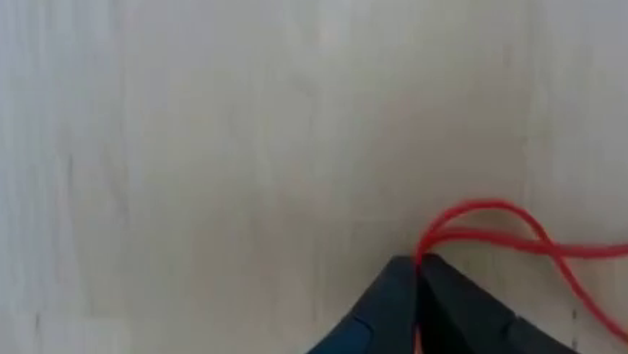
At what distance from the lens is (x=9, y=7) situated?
115 mm

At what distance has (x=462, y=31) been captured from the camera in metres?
0.10

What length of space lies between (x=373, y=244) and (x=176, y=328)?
0.05 m

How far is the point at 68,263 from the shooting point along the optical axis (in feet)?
0.39

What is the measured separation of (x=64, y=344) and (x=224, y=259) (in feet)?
0.16

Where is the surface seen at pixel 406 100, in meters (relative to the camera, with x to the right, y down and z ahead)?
(0.020, -0.016, 0.099)

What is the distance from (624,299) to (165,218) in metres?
0.10

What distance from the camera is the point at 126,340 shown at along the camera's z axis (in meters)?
0.12

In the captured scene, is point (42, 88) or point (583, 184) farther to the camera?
point (42, 88)

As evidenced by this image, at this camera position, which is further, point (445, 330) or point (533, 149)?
point (533, 149)

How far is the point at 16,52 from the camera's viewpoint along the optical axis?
115 millimetres

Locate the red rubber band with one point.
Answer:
(556, 249)

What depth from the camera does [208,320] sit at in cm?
11.3

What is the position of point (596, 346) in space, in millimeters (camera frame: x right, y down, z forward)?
(63, 37, 96)

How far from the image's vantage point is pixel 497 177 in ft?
0.32

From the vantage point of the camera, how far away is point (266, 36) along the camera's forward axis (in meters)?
0.10

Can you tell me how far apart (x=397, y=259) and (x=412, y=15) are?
0.05m

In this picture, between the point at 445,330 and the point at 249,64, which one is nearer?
the point at 445,330
